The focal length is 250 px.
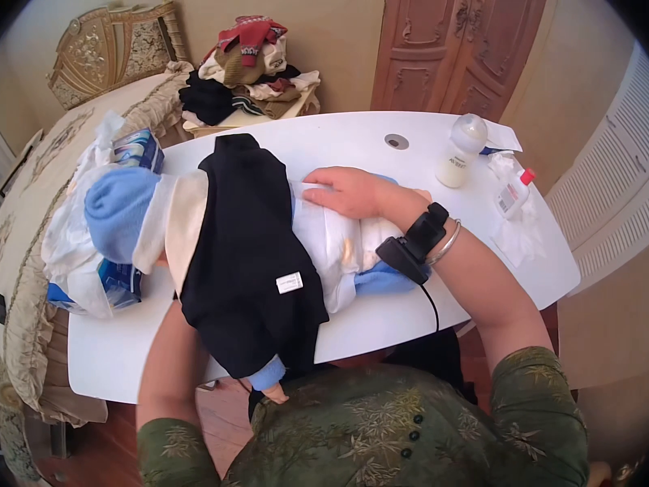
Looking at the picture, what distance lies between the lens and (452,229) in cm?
25.4

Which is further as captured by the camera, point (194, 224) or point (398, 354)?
point (398, 354)

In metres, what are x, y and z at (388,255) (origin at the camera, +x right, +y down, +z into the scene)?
(0.078, 0.015, 0.298)

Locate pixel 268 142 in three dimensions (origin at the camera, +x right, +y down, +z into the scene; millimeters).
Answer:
(-136, -251, 575)

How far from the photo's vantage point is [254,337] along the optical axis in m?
0.24

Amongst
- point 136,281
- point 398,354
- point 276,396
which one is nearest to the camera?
point 276,396

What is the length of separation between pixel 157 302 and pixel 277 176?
297 millimetres

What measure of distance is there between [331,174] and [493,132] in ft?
1.81

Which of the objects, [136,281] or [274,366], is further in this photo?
[136,281]

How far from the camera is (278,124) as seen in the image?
1.887 ft

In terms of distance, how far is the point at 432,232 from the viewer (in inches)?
10.08

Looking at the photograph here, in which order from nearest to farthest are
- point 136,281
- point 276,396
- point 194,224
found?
point 194,224, point 276,396, point 136,281

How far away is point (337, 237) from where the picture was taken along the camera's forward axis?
11.45 inches

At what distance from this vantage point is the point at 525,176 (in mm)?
352

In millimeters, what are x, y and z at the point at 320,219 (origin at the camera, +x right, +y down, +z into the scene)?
(-5, -28, 295)

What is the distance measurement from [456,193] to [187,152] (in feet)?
2.08

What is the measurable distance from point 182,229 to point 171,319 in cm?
12.2

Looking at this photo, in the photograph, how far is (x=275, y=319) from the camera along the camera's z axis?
25.9cm

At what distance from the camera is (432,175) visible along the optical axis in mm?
503

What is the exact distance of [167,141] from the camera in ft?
3.81

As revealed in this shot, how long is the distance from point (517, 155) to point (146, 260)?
1975 mm

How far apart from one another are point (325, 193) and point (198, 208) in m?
0.15

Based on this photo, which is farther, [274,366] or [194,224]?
[274,366]
